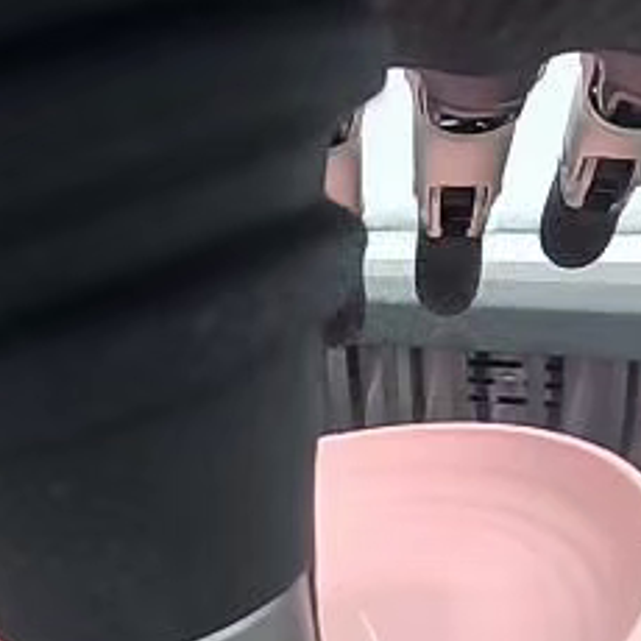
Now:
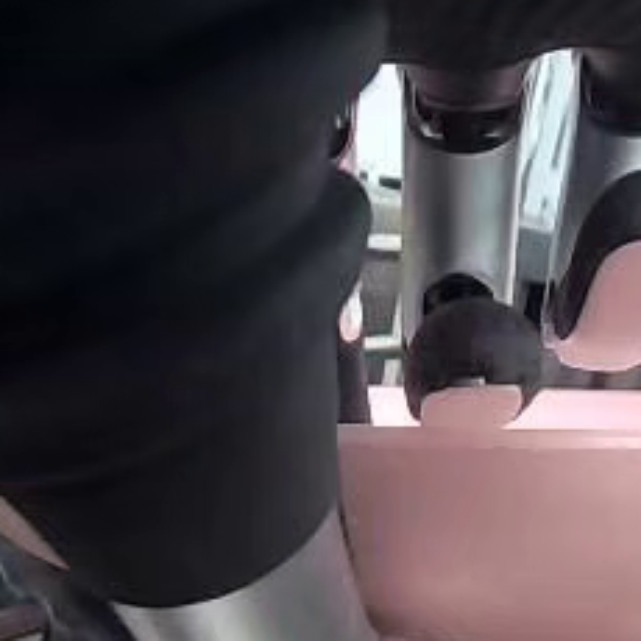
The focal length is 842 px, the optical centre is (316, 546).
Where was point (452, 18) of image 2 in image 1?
on the gripper
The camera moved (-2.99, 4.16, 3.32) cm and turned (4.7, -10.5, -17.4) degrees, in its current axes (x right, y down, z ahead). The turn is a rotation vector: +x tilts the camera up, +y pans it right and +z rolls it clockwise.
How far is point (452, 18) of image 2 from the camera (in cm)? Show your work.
In image 1: it moves with the camera, so can't triangulate
Depth by eye ≈ 7.6 cm
